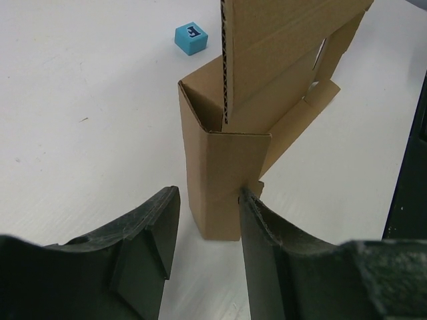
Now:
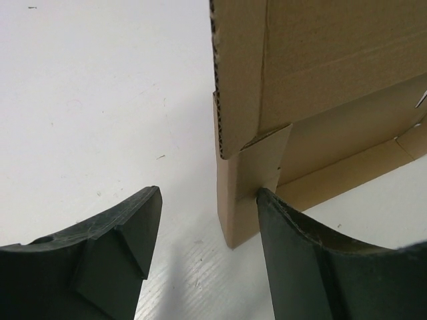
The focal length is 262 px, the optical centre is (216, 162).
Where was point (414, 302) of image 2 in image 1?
on the gripper
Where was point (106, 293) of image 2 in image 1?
on the gripper
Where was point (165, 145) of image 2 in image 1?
[87, 108]
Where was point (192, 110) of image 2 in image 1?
[112, 74]
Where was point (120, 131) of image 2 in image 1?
[34, 97]
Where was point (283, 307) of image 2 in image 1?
on the gripper
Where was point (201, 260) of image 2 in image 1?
hidden
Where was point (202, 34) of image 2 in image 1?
out of view
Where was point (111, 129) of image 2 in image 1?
[23, 94]
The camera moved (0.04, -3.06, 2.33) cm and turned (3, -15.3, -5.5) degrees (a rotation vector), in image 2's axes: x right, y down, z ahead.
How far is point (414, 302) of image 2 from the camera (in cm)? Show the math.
In image 1: it moves with the camera, so can't triangulate
Estimated depth ≈ 4.0 cm
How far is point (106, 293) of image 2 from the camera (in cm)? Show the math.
In image 1: it moves with the camera, so can't triangulate
Estimated depth ≈ 8.3 cm
